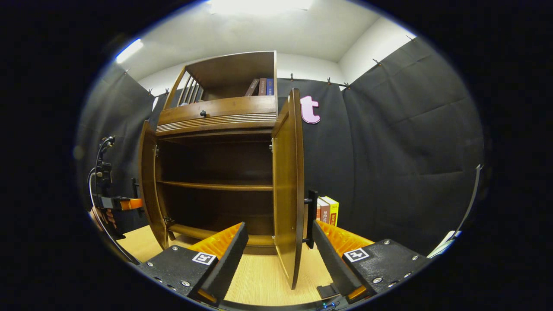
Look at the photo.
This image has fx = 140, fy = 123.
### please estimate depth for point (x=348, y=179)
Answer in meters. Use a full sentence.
The z-distance from the camera to point (x=348, y=179) is 1.008 m.

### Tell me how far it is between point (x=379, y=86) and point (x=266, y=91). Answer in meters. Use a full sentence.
distance from point (x=379, y=86) to point (x=266, y=91) is roughly 0.866 m

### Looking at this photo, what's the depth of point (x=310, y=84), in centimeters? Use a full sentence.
Seen from the camera, point (x=310, y=84) lies at a depth of 113.6 cm.

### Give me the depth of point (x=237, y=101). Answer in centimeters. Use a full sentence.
Measured from the camera, point (x=237, y=101) is 50.8 cm away.

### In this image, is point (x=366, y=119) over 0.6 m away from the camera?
yes

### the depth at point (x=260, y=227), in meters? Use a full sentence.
Point (x=260, y=227) has a depth from the camera of 0.632 m.

